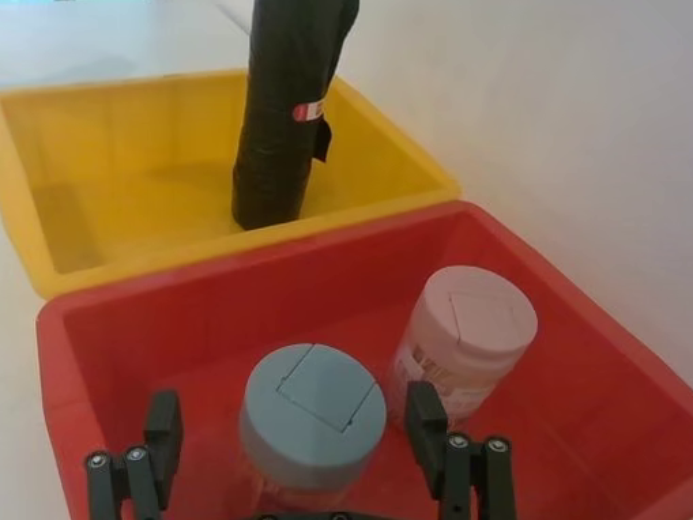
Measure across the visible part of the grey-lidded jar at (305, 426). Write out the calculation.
Physical span ≈ 4.9 cm
Endpoints: (239, 429), (384, 424)
Span in the image = sqrt((384 - 239)^2 + (429 - 424)^2) = 145 px
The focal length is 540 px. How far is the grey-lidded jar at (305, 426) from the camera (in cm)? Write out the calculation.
Distance = focal length * physical span / span in the image = 540 * 4.9 / 145 = 18.2 cm
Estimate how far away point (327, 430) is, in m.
0.18
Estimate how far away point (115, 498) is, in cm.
13.9
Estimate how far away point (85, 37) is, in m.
0.55
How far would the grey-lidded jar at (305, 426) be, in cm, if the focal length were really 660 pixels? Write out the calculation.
Distance = focal length * physical span / span in the image = 660 * 4.9 / 145 = 22.3 cm
